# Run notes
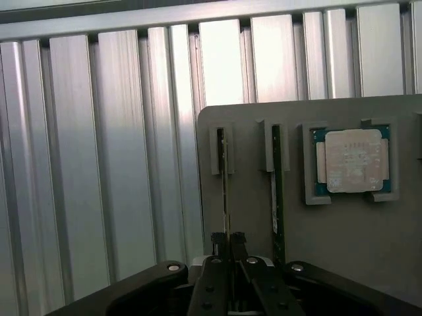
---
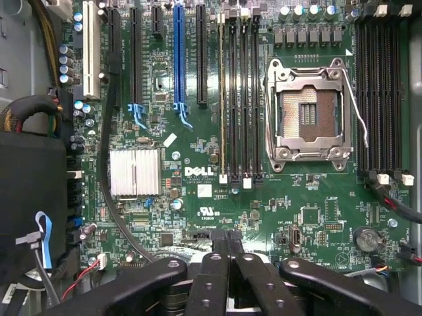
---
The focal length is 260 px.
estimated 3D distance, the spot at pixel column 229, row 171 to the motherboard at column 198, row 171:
29 mm
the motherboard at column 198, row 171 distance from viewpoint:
242 mm
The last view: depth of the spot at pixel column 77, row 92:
243 mm
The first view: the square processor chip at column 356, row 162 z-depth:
175 mm
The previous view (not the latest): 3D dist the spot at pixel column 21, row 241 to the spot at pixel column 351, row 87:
289 mm
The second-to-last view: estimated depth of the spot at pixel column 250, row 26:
199 mm
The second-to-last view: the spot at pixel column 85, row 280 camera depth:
208 mm
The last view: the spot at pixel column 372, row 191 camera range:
233 mm
